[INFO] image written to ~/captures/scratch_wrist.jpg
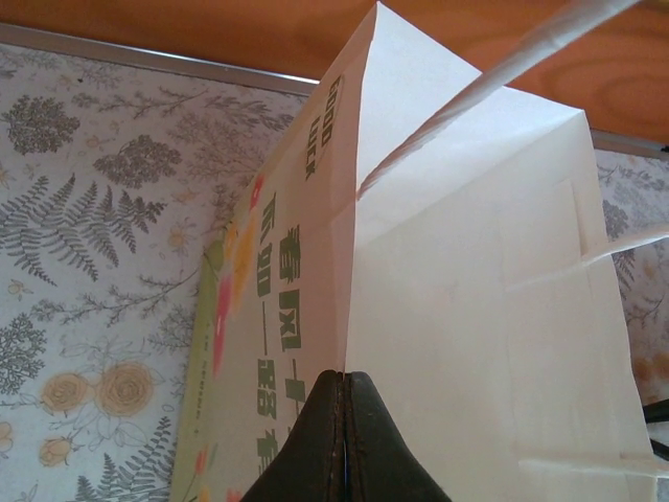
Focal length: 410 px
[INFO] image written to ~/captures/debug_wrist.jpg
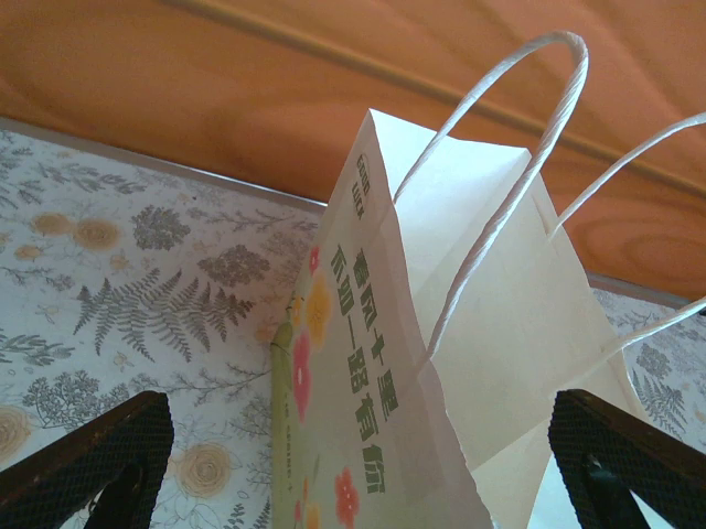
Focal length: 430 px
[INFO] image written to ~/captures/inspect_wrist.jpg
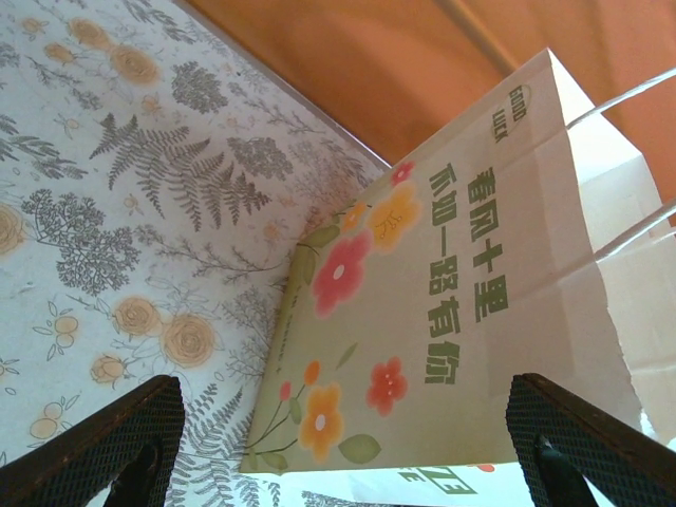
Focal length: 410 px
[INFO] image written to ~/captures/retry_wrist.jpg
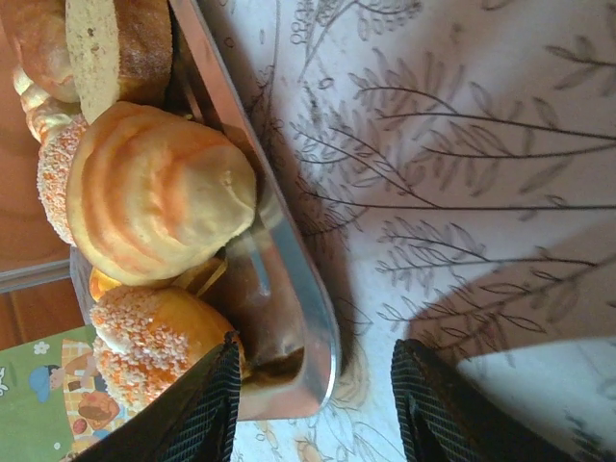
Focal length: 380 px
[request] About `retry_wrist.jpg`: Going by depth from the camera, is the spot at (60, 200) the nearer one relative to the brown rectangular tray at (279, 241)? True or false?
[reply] false
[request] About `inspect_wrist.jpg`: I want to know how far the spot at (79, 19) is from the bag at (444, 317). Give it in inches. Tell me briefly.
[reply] Around 15.3 in, point to point.
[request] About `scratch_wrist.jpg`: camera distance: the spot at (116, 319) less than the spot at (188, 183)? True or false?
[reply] true
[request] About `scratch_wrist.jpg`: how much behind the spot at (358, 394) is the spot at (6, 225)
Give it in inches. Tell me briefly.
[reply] The spot at (6, 225) sits 9.9 in further back.
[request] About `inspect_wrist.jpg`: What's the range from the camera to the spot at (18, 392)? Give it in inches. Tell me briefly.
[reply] Approximately 9.3 in.
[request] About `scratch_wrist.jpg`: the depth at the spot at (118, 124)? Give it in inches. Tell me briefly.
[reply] Close to 15.3 in.
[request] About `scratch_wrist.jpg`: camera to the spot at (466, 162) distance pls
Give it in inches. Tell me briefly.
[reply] Around 8.7 in.
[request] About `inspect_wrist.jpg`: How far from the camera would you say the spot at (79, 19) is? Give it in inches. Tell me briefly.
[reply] I'd say 13.8 in.
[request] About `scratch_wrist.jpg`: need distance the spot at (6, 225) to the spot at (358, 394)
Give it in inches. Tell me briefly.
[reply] It comes to 14.7 in.
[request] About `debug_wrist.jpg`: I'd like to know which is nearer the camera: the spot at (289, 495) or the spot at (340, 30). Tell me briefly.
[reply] The spot at (289, 495) is in front.
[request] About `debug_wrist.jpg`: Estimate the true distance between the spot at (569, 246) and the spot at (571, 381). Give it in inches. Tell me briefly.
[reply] Approximately 2.9 in.
